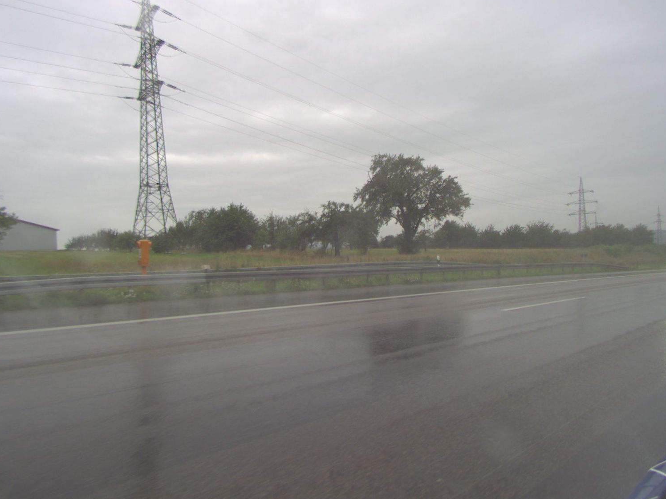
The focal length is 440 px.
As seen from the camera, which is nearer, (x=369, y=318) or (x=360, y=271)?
(x=369, y=318)

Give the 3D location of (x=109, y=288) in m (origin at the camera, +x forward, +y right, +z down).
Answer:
(12.82, -6.64, 1.12)

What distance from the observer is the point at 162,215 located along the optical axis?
64.6m

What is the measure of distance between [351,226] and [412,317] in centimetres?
3135

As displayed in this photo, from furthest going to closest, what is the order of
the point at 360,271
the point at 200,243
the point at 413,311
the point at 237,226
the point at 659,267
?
the point at 200,243, the point at 237,226, the point at 659,267, the point at 360,271, the point at 413,311

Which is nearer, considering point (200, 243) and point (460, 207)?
point (460, 207)

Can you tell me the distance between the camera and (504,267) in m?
28.3

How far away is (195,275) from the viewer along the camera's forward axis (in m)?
14.3

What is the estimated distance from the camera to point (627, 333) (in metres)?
8.21

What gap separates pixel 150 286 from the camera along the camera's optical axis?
607 inches

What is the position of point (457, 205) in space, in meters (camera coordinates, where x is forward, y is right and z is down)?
(56.46, 15.61, -5.32)

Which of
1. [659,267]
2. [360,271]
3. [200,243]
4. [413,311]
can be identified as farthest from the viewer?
[200,243]

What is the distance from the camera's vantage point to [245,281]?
1878 cm

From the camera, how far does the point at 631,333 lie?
26.9 ft

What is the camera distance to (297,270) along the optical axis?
679 inches

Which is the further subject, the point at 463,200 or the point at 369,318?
the point at 463,200

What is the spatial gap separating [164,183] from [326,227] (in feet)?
95.4

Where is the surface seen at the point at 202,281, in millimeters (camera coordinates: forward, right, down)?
(14540, -4346, 1024)

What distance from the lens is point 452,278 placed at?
24222 mm

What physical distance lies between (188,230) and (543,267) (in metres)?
58.7

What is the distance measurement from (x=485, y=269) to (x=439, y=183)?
3240cm

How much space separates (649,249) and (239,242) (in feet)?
196

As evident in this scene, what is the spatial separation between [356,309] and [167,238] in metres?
69.3
